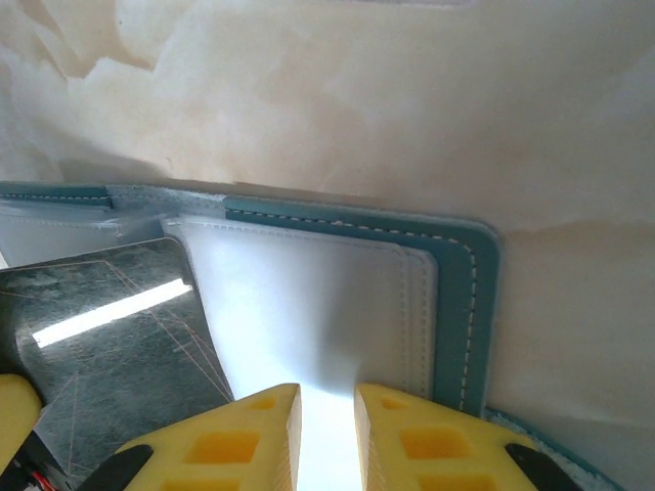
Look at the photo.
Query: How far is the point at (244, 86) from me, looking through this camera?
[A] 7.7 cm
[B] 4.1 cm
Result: A
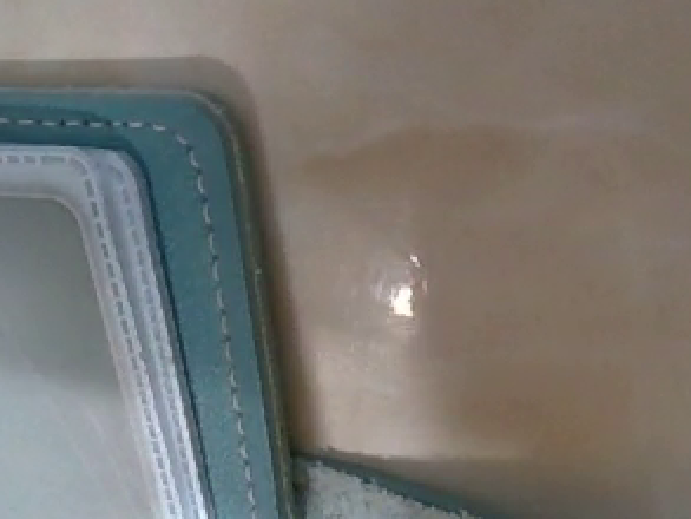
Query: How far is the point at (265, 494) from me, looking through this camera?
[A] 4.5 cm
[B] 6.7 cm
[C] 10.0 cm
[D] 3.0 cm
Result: C
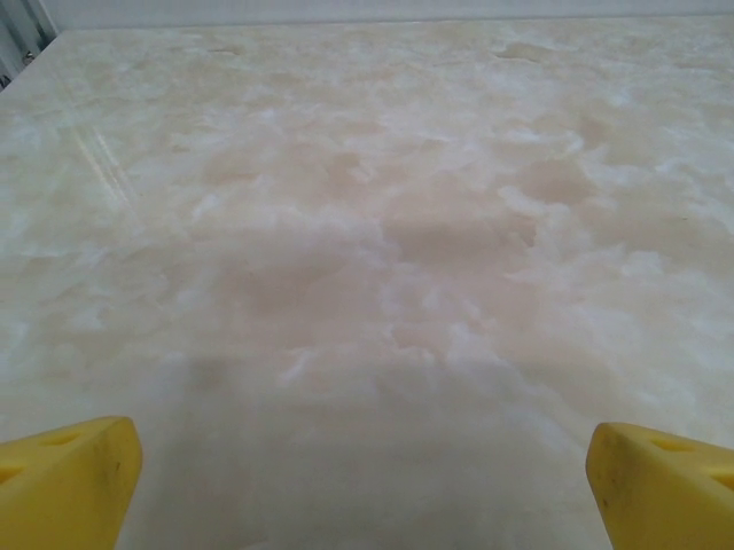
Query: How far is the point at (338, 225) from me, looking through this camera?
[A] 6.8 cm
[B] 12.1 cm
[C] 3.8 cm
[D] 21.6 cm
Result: D
